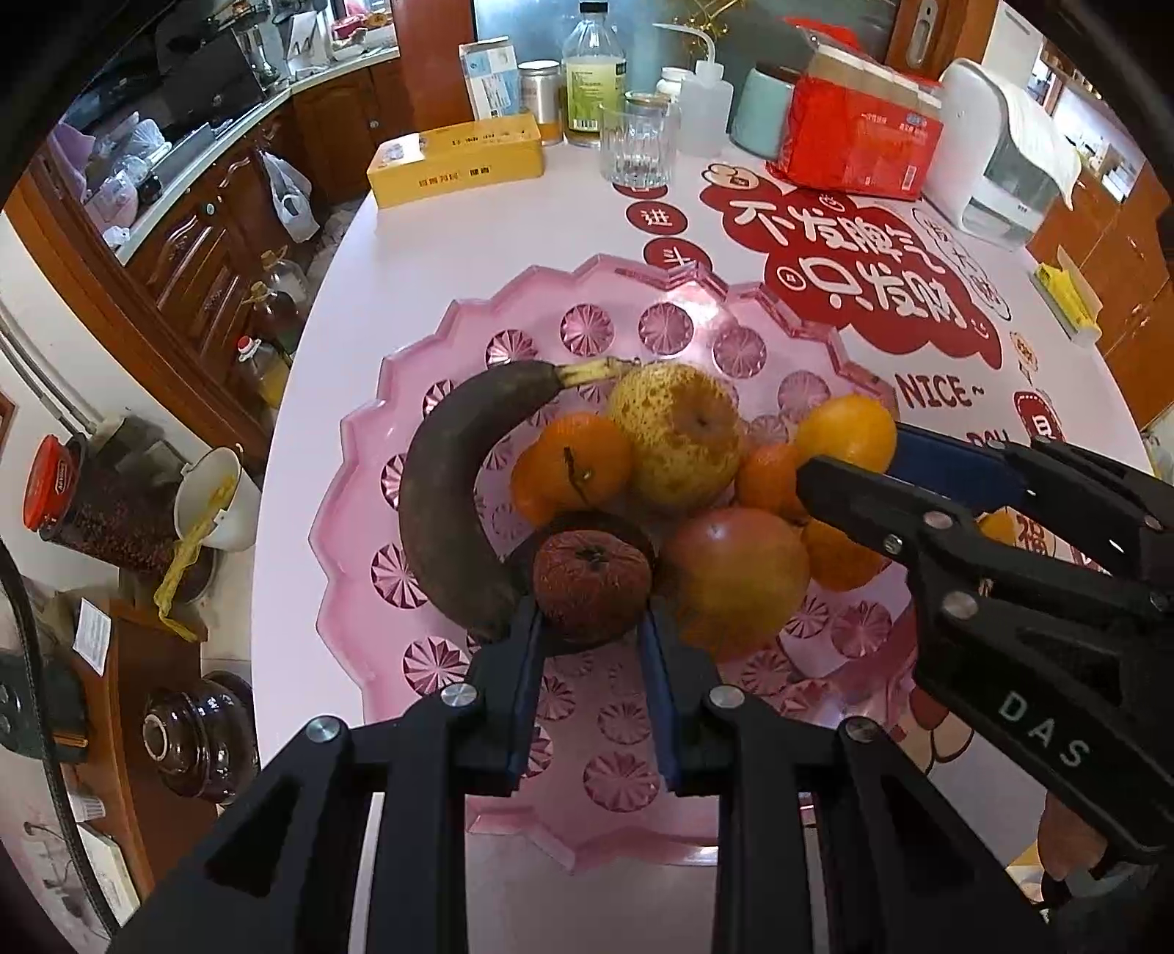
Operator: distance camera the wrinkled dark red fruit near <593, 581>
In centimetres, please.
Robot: 11.0 centimetres.
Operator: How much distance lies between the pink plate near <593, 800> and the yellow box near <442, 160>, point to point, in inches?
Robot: 20.2 inches.
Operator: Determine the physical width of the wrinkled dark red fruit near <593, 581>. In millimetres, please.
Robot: 30 millimetres.
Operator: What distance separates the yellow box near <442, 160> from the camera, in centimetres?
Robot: 34.3 centimetres.
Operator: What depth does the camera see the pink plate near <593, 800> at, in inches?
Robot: 5.4 inches.
